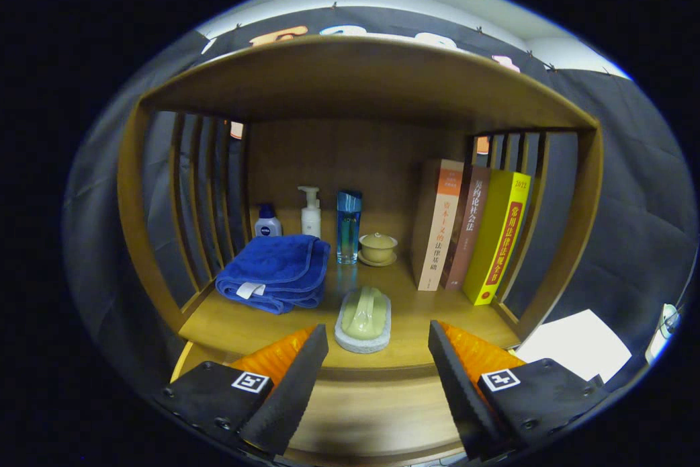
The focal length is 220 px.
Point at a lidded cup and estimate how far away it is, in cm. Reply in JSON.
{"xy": [377, 247], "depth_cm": 46.6}
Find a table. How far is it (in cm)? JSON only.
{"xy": [411, 313], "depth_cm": 35.0}
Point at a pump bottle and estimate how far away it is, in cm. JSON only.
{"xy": [310, 211], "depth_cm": 47.1}
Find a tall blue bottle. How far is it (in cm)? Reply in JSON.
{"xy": [347, 226], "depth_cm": 47.0}
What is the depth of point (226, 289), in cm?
30.1
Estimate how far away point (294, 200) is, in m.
0.49
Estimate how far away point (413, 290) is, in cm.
41.8
